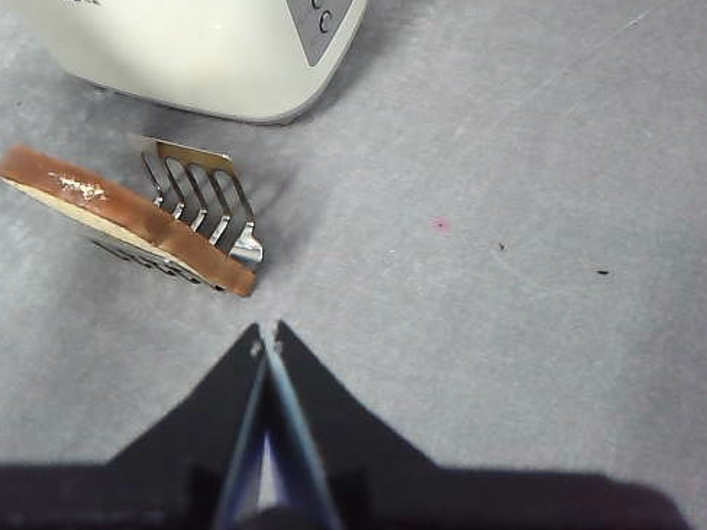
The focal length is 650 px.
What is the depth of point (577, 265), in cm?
35.9
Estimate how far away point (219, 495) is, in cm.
7.3
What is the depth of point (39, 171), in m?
0.313
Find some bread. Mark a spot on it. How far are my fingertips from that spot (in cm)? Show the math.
Where the fingertips would meet: pixel (273, 370), depth ≈ 12.3 cm
Bread: pixel (97, 202), depth ≈ 30.0 cm
Ahead = object depth - fingertip depth = 30.0 - 12.3 = 17.7 cm
Right of the fingertips ≈ -7.9 cm
Down from the fingertips ≈ -3.5 cm
Distance = sqrt(ahead^2 + right^2 + down^2) = sqrt(17.7^2 + (-7.9)^2 + (-3.5)^2) = 19.7 cm
